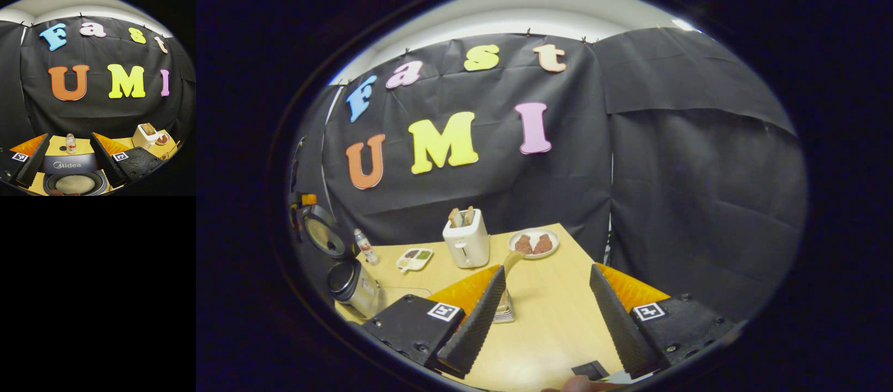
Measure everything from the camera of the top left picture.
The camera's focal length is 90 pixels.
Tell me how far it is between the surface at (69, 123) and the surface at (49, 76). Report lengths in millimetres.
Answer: ~464 millimetres
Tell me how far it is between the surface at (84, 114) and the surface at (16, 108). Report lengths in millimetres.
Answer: ~568 millimetres
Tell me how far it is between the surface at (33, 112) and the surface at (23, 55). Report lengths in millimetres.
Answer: ~619 millimetres
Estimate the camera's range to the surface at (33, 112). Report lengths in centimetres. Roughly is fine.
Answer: It's roughly 61 centimetres from the lens.
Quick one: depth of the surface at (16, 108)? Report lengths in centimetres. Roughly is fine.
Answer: 46 centimetres.
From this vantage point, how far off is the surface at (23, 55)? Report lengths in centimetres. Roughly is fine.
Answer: I'd estimate 45 centimetres.
